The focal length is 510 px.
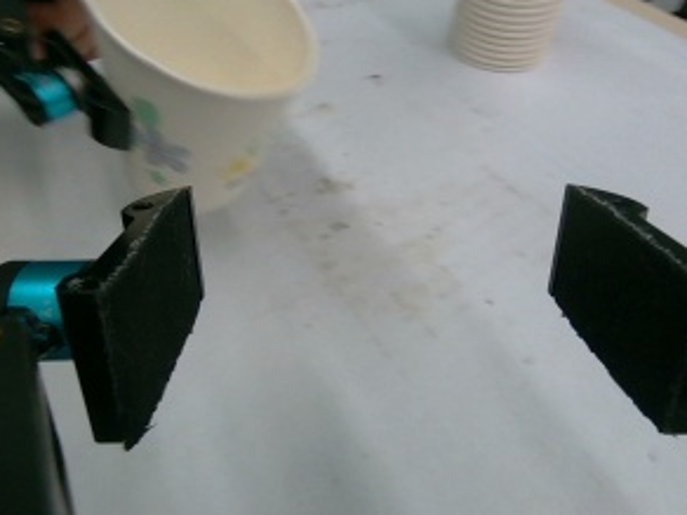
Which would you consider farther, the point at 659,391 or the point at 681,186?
the point at 681,186

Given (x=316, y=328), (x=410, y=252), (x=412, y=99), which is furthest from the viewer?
(x=412, y=99)

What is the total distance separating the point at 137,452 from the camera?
0.628ft

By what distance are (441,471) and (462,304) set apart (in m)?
0.076

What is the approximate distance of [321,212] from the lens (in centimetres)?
27.1

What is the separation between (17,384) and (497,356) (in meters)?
0.194

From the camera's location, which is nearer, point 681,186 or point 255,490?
point 255,490

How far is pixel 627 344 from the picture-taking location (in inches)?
3.39

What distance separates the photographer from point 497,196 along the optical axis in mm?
282

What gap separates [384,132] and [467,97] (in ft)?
0.231

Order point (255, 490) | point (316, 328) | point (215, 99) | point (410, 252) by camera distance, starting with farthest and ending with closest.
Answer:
point (410, 252) > point (316, 328) > point (255, 490) > point (215, 99)

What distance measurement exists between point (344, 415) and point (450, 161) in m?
0.166

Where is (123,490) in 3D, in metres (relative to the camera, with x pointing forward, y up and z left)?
(0.183, -0.084, 0.079)

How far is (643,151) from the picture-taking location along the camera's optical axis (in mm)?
310

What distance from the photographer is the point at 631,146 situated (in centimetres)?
31.2

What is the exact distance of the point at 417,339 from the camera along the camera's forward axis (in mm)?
224

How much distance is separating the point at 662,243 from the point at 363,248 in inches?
7.10

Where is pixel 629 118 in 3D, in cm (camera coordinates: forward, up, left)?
(33.0, 9.0, -18.5)

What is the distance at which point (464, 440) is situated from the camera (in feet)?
0.645

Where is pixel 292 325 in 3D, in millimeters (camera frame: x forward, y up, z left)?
(227, -30, 22)

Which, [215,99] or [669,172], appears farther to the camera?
[669,172]

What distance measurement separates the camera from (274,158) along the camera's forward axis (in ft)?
0.979

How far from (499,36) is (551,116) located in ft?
0.222
